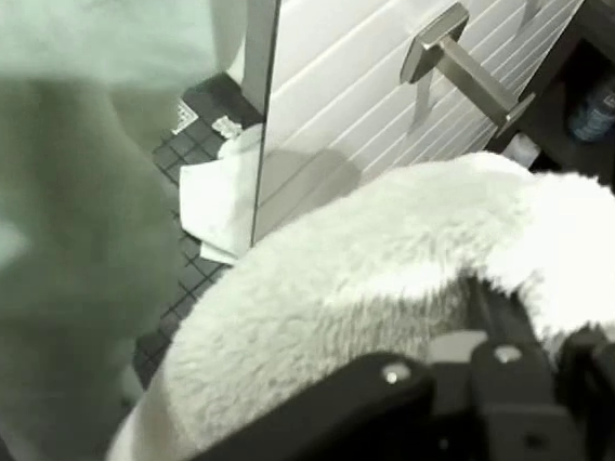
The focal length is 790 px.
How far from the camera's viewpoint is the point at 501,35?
0.747 metres

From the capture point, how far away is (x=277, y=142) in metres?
0.472

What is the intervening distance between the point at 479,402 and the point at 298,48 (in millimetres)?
307

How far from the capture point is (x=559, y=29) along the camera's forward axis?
101.6 centimetres

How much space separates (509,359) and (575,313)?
0.028 meters

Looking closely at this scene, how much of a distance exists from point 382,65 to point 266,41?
16.8cm

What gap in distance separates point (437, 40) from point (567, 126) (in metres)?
0.808

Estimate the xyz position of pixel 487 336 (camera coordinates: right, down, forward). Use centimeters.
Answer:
(3.2, 1.9, 13.9)

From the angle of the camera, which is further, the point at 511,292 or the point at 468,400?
the point at 511,292

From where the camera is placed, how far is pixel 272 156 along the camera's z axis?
484mm

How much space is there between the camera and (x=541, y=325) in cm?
14.5

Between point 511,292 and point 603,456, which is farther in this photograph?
point 511,292

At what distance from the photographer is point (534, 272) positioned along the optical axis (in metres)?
0.150

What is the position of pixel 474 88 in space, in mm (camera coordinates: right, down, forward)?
(118, -100, 551)

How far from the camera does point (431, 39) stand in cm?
53.6

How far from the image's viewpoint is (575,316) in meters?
0.143

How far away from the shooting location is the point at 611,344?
0.419 feet

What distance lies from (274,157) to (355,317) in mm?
337

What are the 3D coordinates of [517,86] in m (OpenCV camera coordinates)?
(0.299, -0.207, 1.113)

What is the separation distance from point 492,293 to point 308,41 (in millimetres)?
269
